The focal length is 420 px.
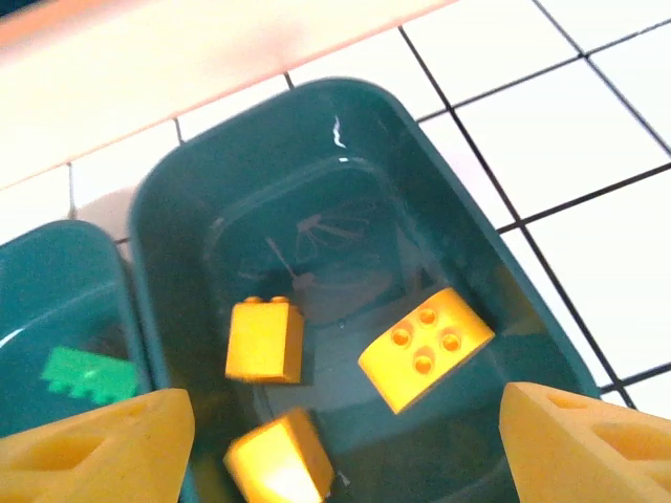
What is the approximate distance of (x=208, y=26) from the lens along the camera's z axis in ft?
0.950

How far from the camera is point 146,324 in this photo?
19.8 centimetres

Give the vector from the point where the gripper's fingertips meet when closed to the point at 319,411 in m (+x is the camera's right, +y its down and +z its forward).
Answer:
(-0.011, 0.052, 0.136)

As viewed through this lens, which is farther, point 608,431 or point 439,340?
point 439,340

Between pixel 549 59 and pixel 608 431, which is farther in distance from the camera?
pixel 549 59

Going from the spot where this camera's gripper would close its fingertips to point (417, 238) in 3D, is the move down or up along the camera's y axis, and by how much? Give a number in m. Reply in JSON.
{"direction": "up", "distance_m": 0.045}

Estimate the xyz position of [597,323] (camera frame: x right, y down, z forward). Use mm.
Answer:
(140, 36, 220)

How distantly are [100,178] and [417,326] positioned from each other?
0.943ft

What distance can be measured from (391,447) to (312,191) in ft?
0.542

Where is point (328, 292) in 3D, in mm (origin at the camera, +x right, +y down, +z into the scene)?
(-4, 23, 255)

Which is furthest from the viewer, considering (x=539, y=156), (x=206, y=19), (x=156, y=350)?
(x=206, y=19)

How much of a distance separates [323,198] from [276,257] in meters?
0.051

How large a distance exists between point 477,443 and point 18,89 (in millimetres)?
370

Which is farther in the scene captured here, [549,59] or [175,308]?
[549,59]

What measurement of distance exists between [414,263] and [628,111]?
0.567 ft

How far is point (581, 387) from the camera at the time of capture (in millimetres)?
152

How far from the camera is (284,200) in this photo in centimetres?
28.3

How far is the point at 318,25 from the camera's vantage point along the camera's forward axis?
1.031ft

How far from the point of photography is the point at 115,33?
0.901ft

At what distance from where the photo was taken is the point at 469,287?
0.225 metres

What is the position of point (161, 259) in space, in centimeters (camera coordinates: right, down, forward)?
(-9.7, 0.2, 23.2)

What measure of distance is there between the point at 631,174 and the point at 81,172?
404 mm

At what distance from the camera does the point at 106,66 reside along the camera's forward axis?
11.48 inches

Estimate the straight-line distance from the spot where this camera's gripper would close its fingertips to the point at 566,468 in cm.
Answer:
4.4

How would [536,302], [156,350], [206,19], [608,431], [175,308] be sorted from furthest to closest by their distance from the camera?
[206,19] > [175,308] > [156,350] > [536,302] > [608,431]

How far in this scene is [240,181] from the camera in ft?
0.888

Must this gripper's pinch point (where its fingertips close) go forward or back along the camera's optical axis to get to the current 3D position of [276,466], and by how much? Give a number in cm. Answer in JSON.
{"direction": "forward", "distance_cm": 9.3}
